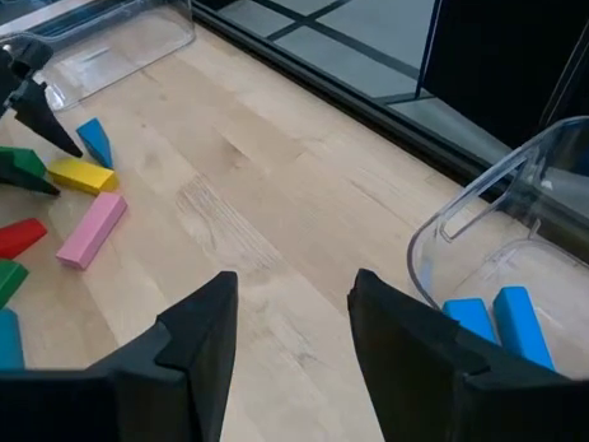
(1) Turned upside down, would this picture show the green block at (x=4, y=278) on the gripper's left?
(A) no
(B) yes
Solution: A
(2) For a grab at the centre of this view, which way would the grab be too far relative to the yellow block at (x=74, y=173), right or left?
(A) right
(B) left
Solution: A
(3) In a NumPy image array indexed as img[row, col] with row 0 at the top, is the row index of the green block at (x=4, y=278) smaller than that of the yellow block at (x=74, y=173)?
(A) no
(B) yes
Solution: A
